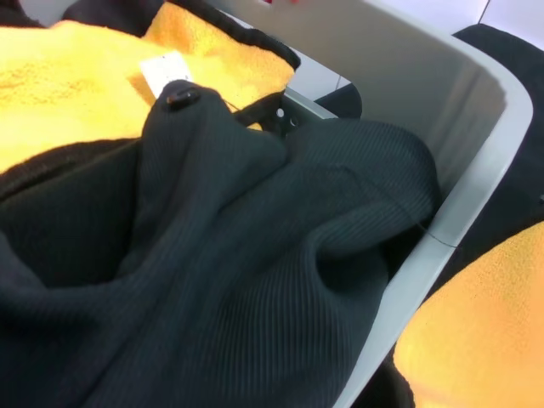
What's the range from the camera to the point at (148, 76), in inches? Somewhere near 8.6 in.
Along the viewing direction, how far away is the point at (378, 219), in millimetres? Depth: 151 mm.
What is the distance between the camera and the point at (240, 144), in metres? 0.138 m from the camera.
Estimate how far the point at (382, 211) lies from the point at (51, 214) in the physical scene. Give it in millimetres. My estimate is 93 mm.
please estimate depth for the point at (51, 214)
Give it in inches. 5.5 in, roughly.
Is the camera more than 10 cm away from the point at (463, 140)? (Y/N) Y
